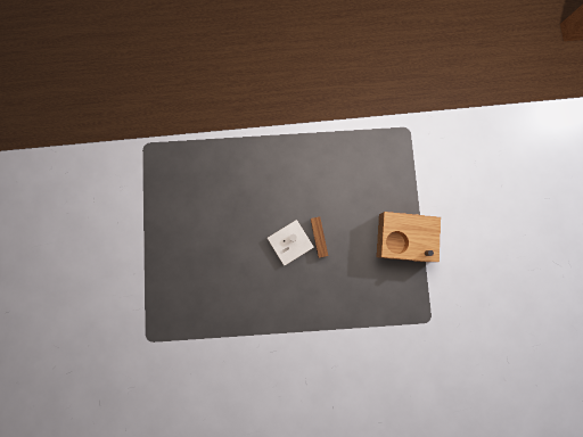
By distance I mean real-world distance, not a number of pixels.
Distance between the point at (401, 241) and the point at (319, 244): 0.157 meters
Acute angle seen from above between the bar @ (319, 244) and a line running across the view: 79 deg
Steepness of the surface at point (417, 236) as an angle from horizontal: 0 deg
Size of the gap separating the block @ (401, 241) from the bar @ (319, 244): 0.094 meters
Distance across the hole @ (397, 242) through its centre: 0.042 meters
